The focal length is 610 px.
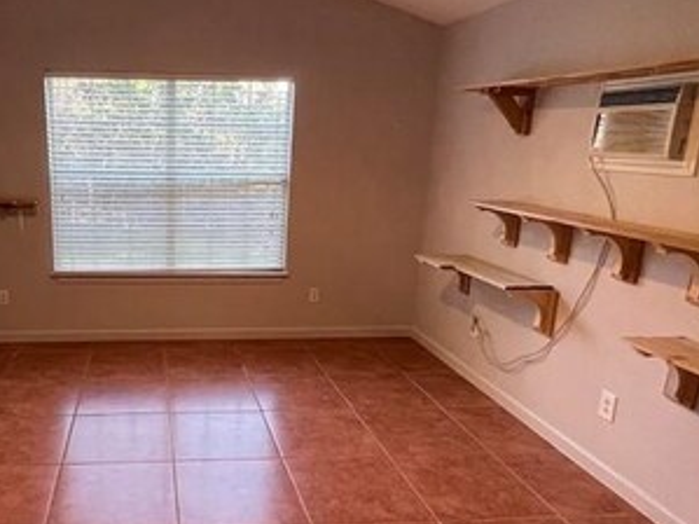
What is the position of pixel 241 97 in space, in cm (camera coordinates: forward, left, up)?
(424, 78, 114)

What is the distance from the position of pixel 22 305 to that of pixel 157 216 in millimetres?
1180

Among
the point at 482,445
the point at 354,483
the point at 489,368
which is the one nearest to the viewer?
the point at 354,483

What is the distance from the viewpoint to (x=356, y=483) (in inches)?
107

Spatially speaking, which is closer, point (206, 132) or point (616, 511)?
point (616, 511)

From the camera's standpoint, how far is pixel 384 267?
188 inches

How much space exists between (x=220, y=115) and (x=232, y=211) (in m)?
0.68

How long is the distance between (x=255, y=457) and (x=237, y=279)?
185cm

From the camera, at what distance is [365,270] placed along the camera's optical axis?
474 centimetres

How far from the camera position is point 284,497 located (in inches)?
99.9

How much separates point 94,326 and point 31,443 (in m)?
1.60

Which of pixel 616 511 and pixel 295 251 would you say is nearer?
pixel 616 511

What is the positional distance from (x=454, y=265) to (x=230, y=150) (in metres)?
1.69

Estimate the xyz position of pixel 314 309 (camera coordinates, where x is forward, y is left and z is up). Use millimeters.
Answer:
(4671, 311, -368)

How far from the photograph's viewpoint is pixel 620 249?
282 cm

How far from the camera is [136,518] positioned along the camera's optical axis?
2242 mm

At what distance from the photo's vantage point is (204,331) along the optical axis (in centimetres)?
446

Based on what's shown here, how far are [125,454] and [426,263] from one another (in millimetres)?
2505

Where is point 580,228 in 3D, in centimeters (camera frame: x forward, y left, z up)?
(292, -92, 13)

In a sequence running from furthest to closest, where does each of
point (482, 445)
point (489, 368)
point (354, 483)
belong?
1. point (489, 368)
2. point (482, 445)
3. point (354, 483)

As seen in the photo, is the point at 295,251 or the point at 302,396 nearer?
the point at 302,396

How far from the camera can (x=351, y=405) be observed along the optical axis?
355 centimetres

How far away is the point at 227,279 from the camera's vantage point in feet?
14.5
